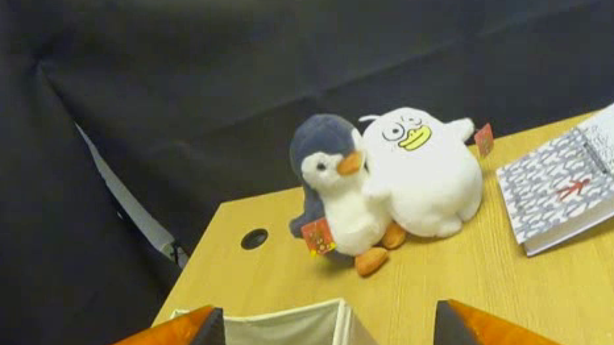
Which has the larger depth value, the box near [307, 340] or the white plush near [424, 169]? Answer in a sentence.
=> It would be the white plush.
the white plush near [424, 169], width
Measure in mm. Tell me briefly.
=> Best guess: 148 mm.
